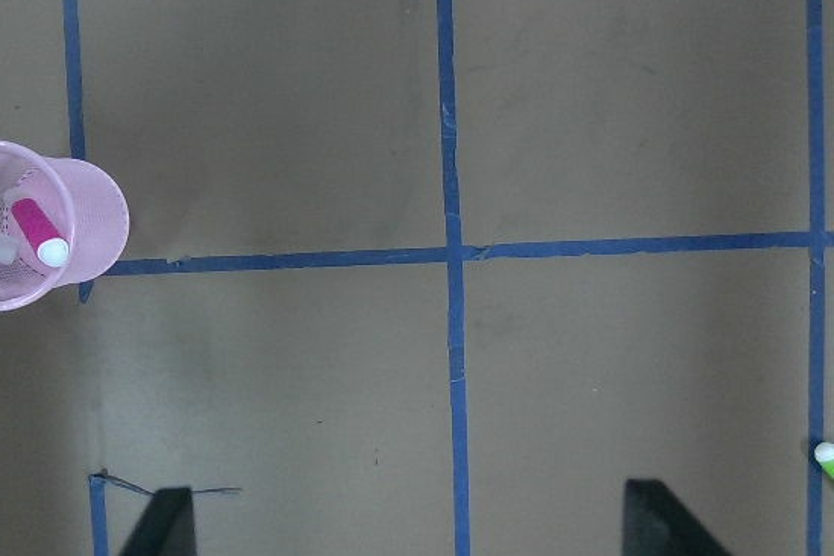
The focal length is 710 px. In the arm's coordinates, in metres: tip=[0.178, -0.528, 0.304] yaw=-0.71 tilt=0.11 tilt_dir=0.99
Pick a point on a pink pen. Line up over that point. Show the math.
Pink pen: pixel (50, 246)
Where the gripper would land: (379, 332)
Offset right in the image ≈ -0.166 m
Offset up in the image ≈ 0.061 m
Image right, in the arm's axes = (cos(yaw), sin(yaw)) = (cos(-0.71), sin(-0.71)) = (0.758, -0.652)
Image up, in the arm's axes = (-sin(yaw), cos(yaw)) = (0.652, 0.758)
Move = offset right × image right + offset up × image up = -0.166 × (0.758, -0.652) + 0.061 × (0.652, 0.758) = (-0.086, 0.154) m
Target = tip + move = (0.178, -0.528) + (-0.086, 0.154) = (0.092, -0.374) m
Length of the move = √((-0.086)² + 0.154²) = 0.176 m
Lined up before the move (within 0.02 m)? 0.176 ≥ 0.02, so no
